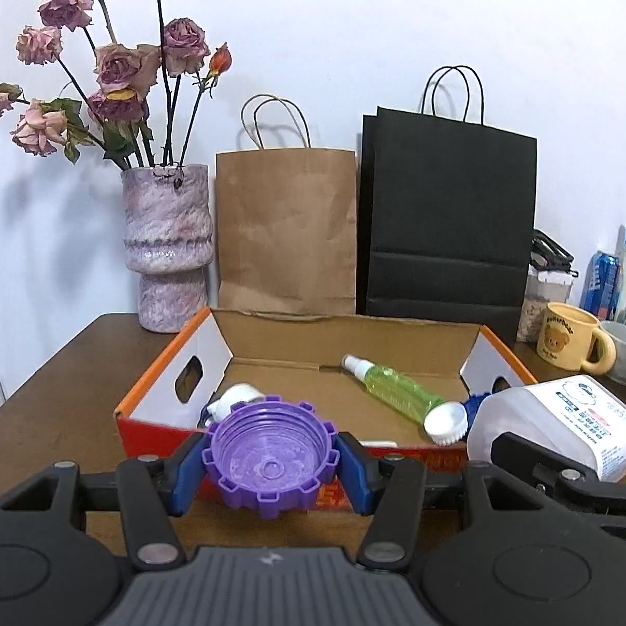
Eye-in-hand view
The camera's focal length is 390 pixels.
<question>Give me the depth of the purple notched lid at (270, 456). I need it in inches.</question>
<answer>Approximately 5.9 inches.</answer>
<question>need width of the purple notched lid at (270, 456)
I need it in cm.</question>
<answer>It measures about 4.8 centimetres.</answer>
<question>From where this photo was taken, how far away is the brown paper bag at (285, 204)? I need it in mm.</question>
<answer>It's 522 millimetres away.</answer>
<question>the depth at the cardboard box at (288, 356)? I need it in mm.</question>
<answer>Roughly 457 millimetres.</answer>
